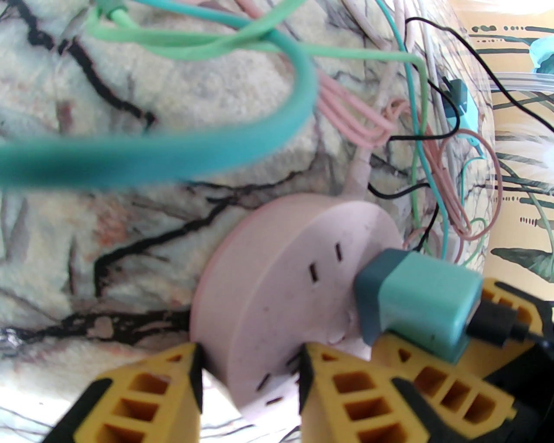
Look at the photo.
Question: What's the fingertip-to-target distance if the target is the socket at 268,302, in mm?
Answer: 25

